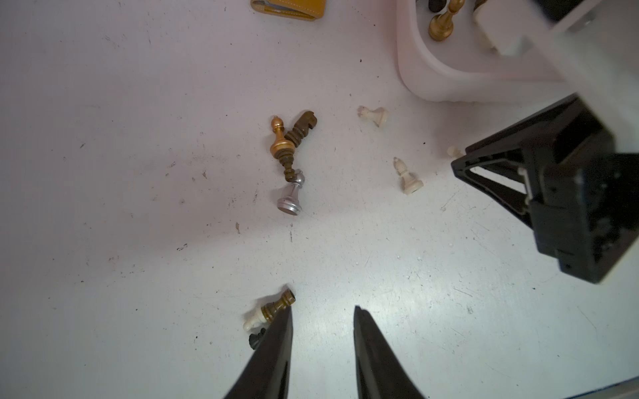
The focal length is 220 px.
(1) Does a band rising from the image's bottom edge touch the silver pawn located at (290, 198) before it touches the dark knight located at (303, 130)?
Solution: Yes.
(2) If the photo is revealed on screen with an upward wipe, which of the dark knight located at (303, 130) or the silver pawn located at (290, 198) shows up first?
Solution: The silver pawn.
